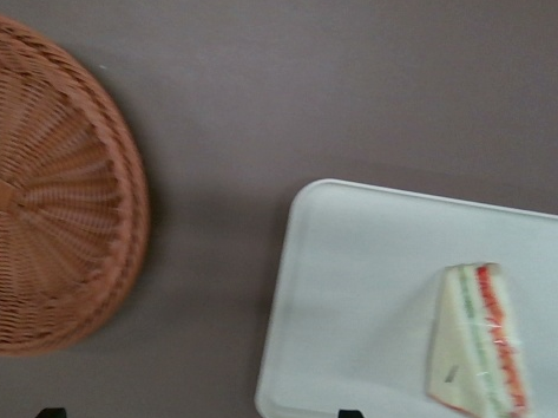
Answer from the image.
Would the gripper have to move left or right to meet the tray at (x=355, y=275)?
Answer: right
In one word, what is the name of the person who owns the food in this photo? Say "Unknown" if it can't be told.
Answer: Unknown
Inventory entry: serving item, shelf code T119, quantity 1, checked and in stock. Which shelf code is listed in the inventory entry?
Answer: T119
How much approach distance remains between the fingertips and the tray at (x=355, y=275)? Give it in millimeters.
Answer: 284
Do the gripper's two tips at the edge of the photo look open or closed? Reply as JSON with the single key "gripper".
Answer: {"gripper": "open"}
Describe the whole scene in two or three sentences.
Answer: A round brown wicker basket sits at the left on a dark grey-brown surface, partly cut off by the edge of the photo. At the lower right is a pale rectangular tray holding a wedge-shaped sandwich with red and green layers. Two small dark gripper tips show at the bottom edge.
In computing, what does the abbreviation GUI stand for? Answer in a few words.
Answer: Graphical user interface
